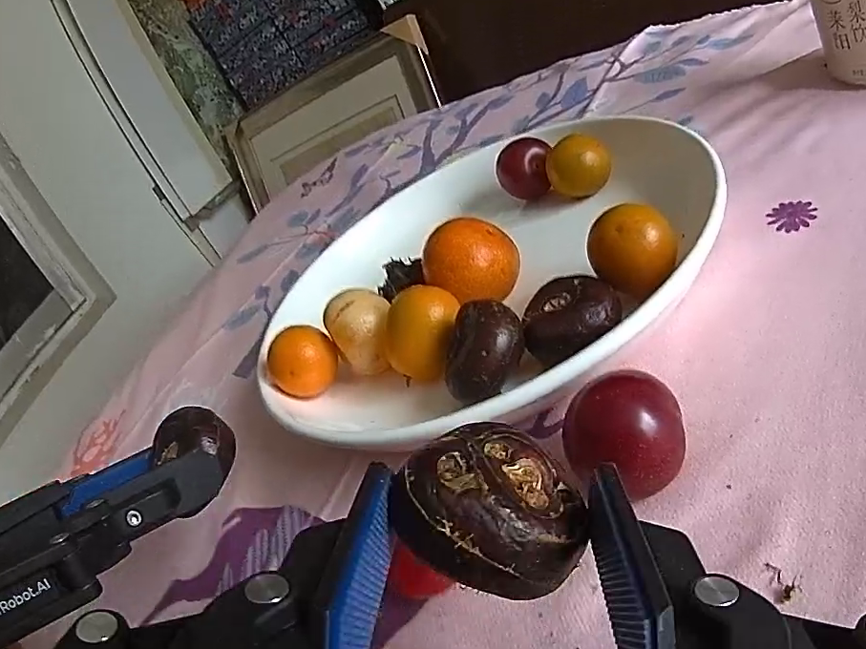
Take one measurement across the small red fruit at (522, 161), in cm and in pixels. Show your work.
Real size ~ 3.8 cm
Edges: (522, 137), (523, 199)
Size in pixels = sqrt((523 - 522)**2 + (199 - 137)**2) = 62 px
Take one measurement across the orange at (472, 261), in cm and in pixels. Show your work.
Real size ~ 4.5 cm
Edges: (429, 235), (513, 285)
Size in pixels = sqrt((513 - 429)**2 + (285 - 235)**2) = 98 px
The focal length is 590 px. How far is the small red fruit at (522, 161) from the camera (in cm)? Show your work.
Depth = focal length * real size / size in pixels = 590 * 3.8 / 62 = 36.2 cm
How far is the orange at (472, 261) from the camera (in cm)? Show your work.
Depth = focal length * real size / size in pixels = 590 * 4.5 / 98 = 27.1 cm
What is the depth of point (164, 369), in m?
0.45
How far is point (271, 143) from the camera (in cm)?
139.5
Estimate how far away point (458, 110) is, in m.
0.60
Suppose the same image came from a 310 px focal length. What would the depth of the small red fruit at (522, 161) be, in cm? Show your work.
Depth = focal length * real size / size in pixels = 310 * 3.8 / 62 = 19.0 cm
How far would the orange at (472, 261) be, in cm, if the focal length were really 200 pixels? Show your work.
Depth = focal length * real size / size in pixels = 200 * 4.5 / 98 = 9.2 cm
